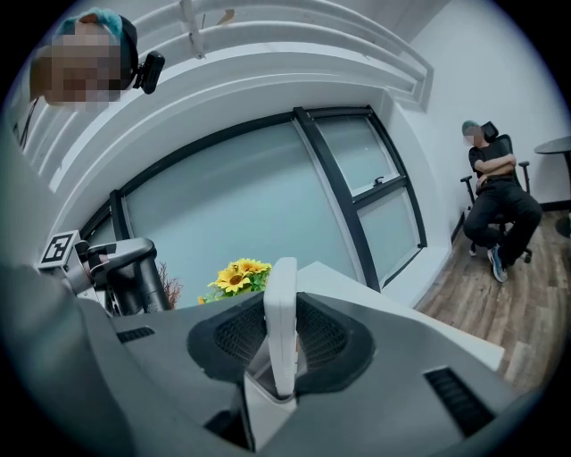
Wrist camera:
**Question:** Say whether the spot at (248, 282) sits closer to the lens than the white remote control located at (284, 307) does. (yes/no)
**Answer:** No.

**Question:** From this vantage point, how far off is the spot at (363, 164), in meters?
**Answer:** 1.054

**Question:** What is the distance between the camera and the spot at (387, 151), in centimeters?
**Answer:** 109.8

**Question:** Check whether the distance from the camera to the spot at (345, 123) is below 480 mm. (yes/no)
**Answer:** No.

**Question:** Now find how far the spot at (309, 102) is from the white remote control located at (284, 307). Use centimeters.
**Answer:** 131.6

